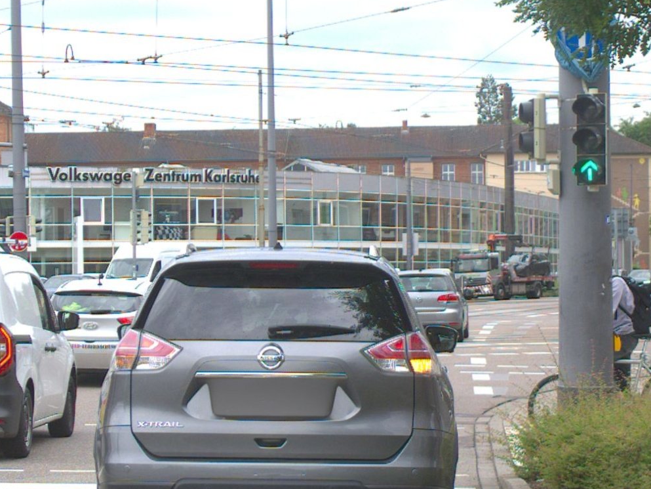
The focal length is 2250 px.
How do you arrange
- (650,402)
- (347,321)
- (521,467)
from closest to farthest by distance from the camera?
(347,321) → (650,402) → (521,467)

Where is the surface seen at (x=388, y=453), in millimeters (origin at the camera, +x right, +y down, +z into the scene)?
(291, 957, 10378)

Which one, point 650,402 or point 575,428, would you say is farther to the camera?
point 650,402

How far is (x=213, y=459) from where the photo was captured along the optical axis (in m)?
10.4

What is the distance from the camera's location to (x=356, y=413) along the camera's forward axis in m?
10.4

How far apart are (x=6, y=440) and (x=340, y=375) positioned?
814 cm

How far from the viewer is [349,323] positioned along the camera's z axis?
447 inches

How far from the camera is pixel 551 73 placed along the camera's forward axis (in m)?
20.2

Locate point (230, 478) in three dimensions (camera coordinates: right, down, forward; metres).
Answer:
(-0.44, 1.07, 10.33)

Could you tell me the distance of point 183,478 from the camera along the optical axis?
10.4m

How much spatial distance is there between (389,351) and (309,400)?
1.43 feet

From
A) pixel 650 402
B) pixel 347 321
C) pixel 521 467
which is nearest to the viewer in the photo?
pixel 347 321

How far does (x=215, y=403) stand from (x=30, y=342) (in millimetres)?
7946

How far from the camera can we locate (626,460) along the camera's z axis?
13.9 metres

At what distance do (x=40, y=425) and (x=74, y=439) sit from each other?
2407mm

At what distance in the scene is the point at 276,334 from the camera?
1042 cm

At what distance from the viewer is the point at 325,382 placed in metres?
10.4

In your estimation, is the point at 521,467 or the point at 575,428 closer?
the point at 575,428

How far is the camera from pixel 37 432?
733 inches

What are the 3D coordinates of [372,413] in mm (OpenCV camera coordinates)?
(218, 781, 10430)

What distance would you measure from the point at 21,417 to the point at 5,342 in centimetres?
62

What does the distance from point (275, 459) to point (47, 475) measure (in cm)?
720

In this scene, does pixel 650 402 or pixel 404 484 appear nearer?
pixel 404 484
